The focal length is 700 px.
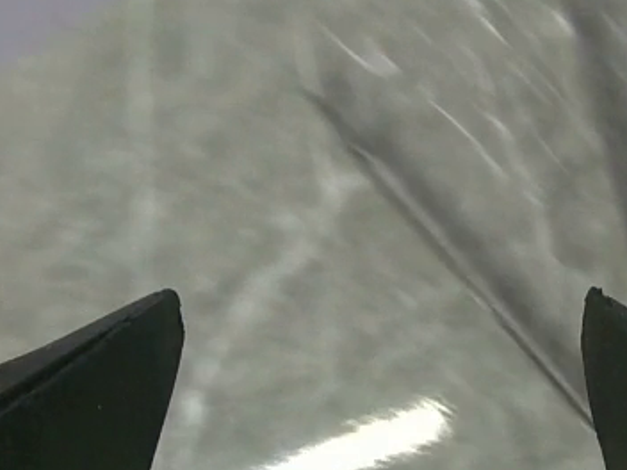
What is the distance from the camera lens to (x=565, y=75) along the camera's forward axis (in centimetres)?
34.0

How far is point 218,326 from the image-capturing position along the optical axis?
1.300ft

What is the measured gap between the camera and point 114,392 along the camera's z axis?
122 millimetres

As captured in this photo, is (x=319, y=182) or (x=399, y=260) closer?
(x=399, y=260)

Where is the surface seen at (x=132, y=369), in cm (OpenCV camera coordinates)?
(-3.2, 2.4, 12.9)

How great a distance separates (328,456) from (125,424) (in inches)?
9.49

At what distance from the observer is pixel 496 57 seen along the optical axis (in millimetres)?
358

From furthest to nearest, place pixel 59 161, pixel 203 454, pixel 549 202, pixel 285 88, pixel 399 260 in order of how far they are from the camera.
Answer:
pixel 59 161
pixel 285 88
pixel 203 454
pixel 399 260
pixel 549 202

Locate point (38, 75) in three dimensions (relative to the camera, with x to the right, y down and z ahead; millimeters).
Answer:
(-187, -110, 504)

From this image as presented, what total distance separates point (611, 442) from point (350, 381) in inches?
9.40

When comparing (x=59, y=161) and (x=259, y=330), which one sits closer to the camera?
(x=259, y=330)

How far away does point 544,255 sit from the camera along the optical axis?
32.5cm

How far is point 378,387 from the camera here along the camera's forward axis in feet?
1.14

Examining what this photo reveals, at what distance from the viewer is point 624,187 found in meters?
0.32

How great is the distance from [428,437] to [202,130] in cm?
22.3

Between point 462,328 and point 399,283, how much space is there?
40 mm

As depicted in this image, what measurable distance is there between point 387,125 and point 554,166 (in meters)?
0.09

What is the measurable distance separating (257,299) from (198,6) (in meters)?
0.20

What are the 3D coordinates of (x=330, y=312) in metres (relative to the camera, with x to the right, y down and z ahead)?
(0.010, 0.040, 0.368)

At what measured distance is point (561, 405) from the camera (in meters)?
0.31

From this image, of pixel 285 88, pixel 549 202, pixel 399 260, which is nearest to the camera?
pixel 549 202

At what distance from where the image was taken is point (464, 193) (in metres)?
0.35

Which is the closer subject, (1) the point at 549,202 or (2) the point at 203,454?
(1) the point at 549,202
